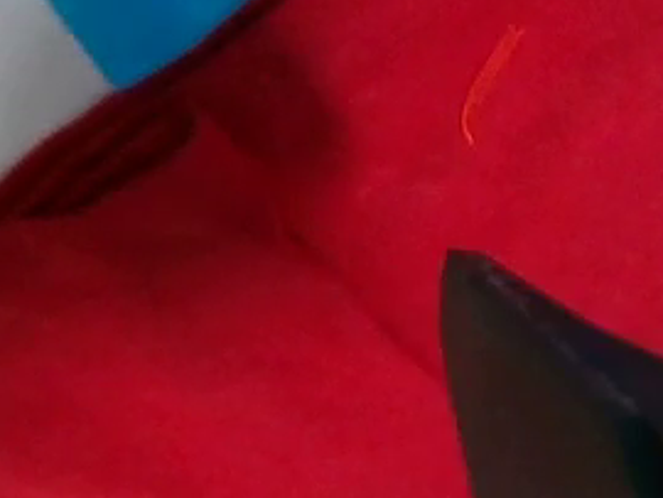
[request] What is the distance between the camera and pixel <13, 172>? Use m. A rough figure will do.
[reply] ~0.16 meters
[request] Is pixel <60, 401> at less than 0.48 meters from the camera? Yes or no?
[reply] yes
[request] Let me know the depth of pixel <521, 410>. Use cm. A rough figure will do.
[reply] ~11 centimeters
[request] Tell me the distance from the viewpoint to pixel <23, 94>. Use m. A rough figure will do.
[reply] ~0.15 meters
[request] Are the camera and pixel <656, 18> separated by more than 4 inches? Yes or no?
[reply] yes
